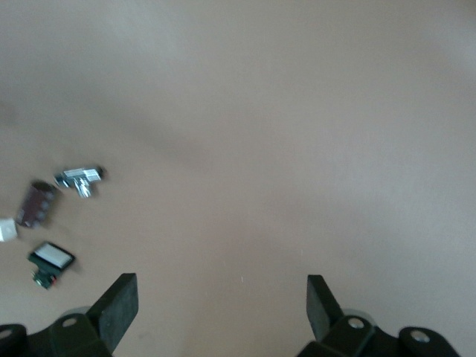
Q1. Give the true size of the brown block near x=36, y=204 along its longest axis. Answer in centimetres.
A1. About 6.6 centimetres

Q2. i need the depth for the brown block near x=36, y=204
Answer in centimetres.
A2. About 38.6 centimetres

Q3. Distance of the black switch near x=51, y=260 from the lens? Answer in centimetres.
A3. About 39.9 centimetres

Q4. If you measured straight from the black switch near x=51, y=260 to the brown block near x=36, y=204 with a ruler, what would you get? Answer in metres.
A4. About 0.081 metres

